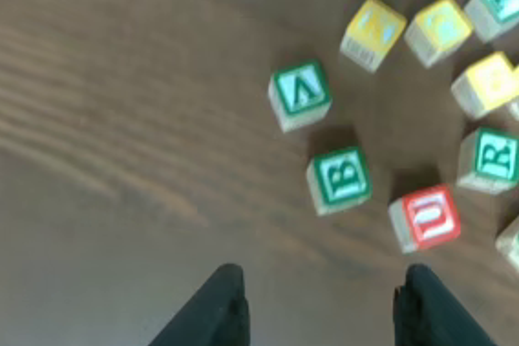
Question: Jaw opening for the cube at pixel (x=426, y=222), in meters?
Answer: 0.038

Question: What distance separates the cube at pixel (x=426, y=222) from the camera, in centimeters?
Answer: 34.9

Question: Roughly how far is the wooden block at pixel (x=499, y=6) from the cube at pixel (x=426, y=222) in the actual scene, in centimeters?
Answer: 15.7

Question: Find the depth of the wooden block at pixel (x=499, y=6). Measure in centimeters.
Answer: 40.4

